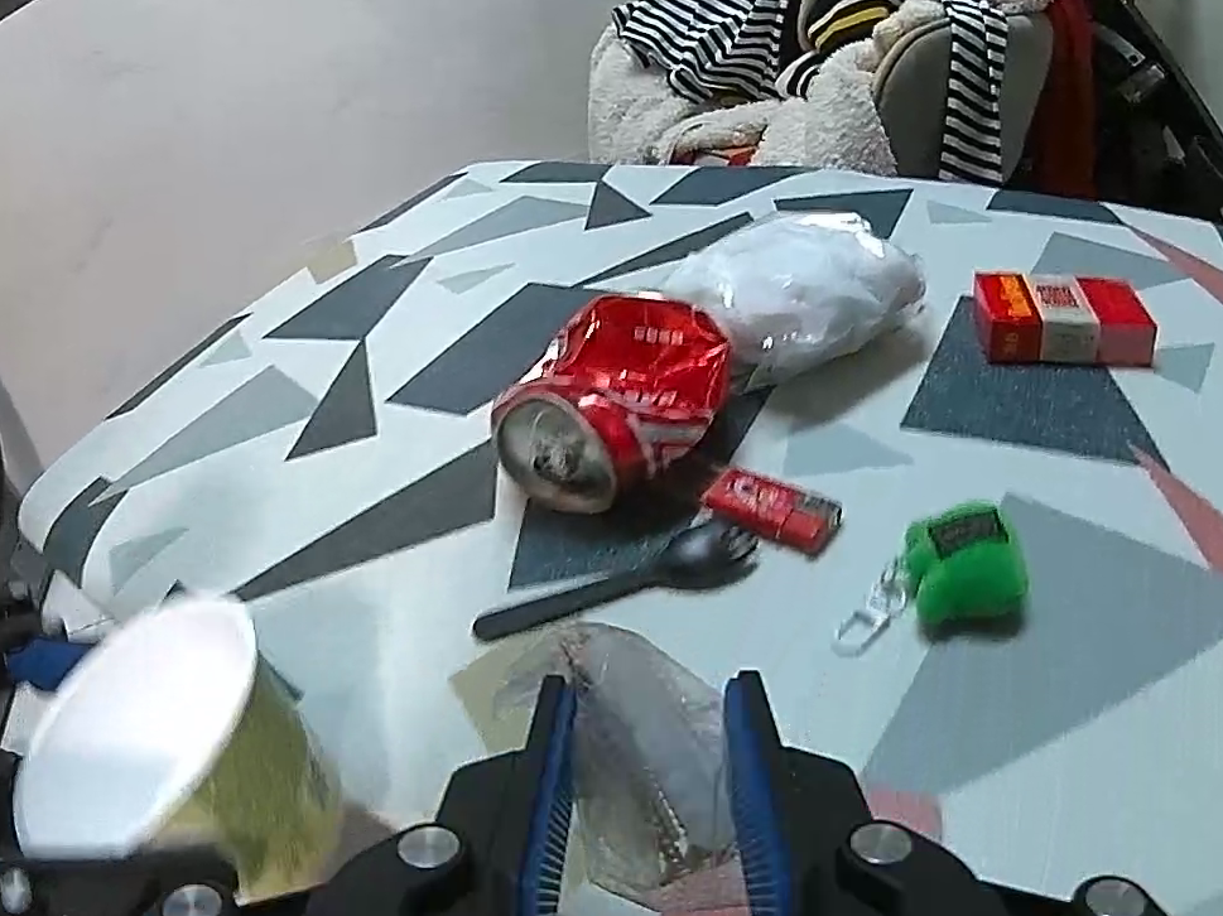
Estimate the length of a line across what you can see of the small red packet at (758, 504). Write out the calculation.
Physical size ≈ 5.2 cm
Edges: (707, 486), (836, 533)
Apparent size = √((836 − 707)² + (533 − 486)²) = 137 px
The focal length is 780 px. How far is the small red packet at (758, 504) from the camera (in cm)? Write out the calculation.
Depth = focal length × physical size / apparent size = 780 × 5.2 / 137 = 29.6 cm
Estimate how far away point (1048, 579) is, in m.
0.24
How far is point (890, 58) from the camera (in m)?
0.64
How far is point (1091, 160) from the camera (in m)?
0.83
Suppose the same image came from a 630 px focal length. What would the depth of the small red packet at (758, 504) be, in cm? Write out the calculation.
Depth = focal length × physical size / apparent size = 630 × 5.2 / 137 = 23.9 cm
